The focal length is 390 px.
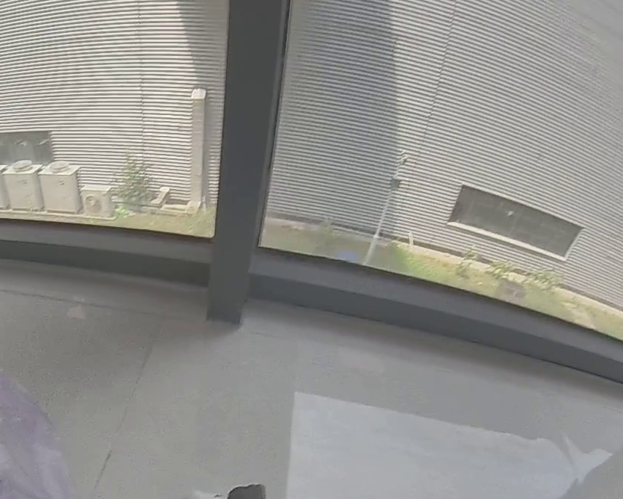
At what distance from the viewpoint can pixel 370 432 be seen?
547 mm

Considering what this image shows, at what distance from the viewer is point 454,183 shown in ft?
2.34

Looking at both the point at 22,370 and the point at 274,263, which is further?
the point at 274,263

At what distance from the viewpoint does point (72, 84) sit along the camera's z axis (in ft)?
1.96

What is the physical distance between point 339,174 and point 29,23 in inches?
23.44

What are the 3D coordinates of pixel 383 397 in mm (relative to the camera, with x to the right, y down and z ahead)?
(124, 225, 611)

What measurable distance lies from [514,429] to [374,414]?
0.880ft

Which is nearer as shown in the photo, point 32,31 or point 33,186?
point 32,31

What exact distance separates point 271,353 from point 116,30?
23.33 inches

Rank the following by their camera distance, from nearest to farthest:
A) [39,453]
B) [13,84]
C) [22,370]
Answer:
1. [39,453]
2. [22,370]
3. [13,84]

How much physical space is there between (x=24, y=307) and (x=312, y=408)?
55.2 centimetres

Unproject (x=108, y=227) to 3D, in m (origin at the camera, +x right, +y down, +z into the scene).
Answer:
(-0.409, -0.062, 0.741)

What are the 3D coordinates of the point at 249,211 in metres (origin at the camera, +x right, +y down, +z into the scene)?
(-0.085, -0.054, 0.562)

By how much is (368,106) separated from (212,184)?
0.30m

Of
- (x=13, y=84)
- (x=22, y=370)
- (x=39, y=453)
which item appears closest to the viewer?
(x=39, y=453)

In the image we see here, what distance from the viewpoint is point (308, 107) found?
64.9 cm

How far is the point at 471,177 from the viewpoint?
2.322 feet

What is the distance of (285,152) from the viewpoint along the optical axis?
26.84 inches

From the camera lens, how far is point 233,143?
529mm

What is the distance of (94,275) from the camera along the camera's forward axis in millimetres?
699

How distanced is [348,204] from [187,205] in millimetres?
292

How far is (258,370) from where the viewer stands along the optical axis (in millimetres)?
588
